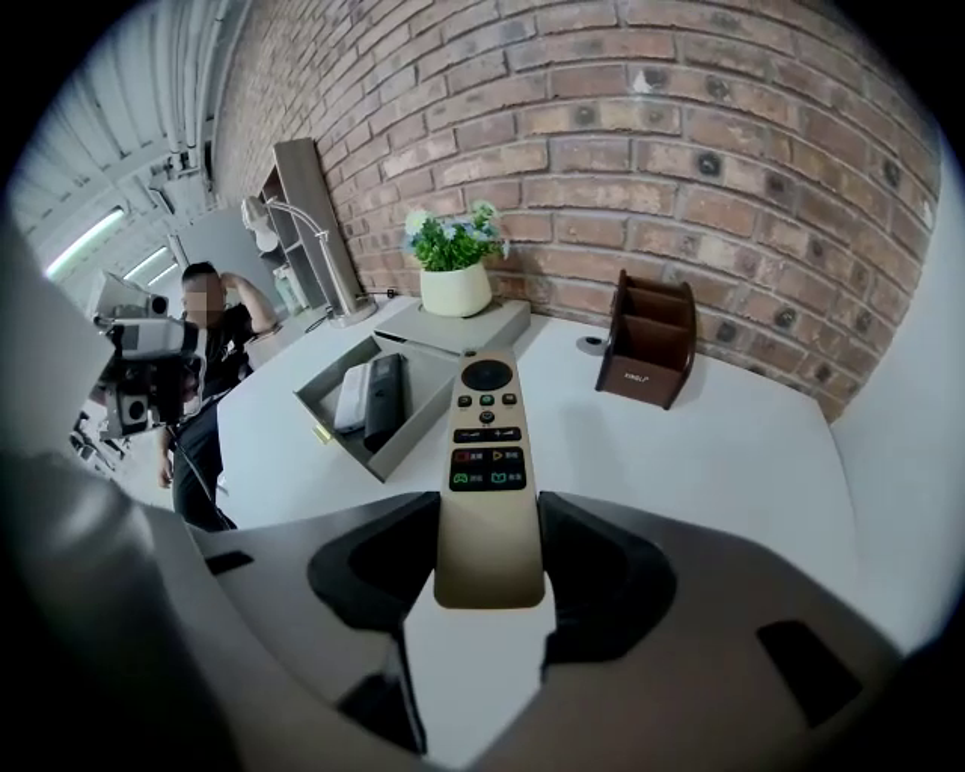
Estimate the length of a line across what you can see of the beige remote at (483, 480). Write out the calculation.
Real size ≈ 4.0 cm
Edges: (444, 480), (533, 480)
Size in pixels = 533 - 444 = 89 px
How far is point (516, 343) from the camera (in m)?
0.394
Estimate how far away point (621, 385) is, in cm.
26.5
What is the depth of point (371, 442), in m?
0.251
